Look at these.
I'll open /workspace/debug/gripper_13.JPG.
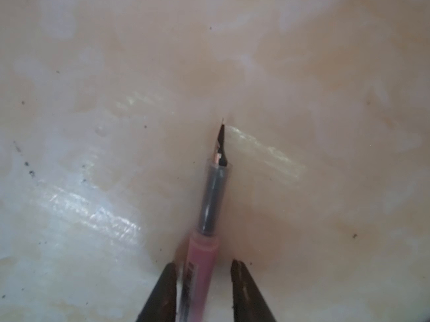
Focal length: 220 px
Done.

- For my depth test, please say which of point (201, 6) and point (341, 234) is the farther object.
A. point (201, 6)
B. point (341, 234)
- B.
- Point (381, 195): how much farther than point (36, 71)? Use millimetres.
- 24 millimeters
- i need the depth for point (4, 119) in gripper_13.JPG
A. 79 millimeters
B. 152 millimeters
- A.
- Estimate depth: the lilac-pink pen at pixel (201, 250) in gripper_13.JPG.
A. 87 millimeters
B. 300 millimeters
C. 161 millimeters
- A.
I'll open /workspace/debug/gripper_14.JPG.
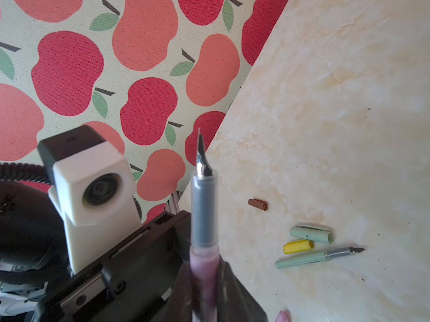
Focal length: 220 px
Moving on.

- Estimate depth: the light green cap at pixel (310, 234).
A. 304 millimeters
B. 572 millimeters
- A.
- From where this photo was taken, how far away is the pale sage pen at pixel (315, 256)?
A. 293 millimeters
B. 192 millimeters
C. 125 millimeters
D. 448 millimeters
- A.
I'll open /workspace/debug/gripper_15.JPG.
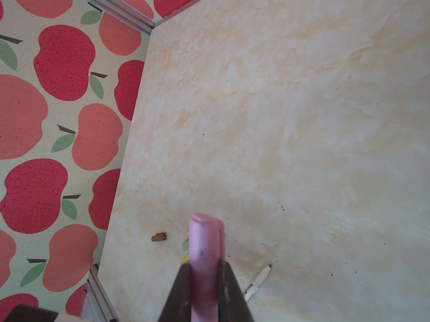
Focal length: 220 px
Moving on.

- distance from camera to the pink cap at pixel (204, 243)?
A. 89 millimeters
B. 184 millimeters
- A.
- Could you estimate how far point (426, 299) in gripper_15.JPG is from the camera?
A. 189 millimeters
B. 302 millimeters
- A.
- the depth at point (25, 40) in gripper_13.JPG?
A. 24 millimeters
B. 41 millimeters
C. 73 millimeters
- C.
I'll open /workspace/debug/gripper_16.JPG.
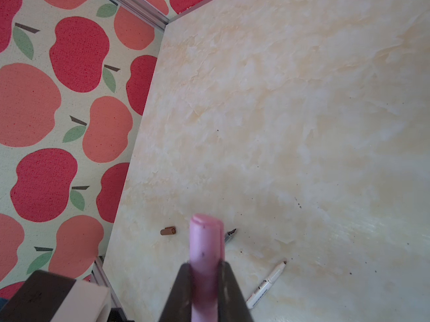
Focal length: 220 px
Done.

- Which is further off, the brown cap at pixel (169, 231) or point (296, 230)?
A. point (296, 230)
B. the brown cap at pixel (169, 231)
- B.
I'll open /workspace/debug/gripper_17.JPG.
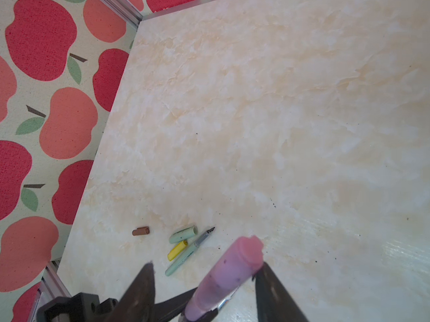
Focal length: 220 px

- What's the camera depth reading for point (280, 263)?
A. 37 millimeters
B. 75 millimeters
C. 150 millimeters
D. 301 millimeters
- D.
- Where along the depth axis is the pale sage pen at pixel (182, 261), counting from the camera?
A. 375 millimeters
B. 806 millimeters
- A.
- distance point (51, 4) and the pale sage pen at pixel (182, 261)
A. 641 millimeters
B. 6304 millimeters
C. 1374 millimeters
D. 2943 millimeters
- A.
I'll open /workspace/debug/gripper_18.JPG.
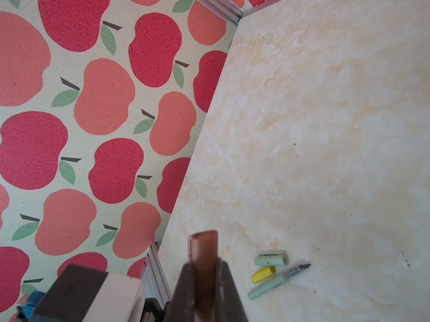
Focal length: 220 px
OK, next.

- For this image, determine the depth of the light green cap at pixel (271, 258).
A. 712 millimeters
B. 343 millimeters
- B.
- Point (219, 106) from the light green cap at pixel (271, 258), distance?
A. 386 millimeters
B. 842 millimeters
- A.
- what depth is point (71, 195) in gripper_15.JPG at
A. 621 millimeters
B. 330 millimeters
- A.
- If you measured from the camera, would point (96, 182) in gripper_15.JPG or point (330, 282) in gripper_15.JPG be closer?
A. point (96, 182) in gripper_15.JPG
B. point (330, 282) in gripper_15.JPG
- B.
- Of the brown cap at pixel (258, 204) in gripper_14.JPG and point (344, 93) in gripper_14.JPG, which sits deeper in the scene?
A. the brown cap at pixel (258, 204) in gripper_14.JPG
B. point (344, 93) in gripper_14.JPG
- A.
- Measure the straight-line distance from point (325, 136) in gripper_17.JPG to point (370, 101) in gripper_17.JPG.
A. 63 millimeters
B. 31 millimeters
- A.
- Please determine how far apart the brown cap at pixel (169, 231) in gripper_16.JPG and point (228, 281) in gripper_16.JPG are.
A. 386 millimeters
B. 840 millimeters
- A.
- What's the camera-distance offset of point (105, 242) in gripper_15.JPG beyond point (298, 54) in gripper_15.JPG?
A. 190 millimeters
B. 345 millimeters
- B.
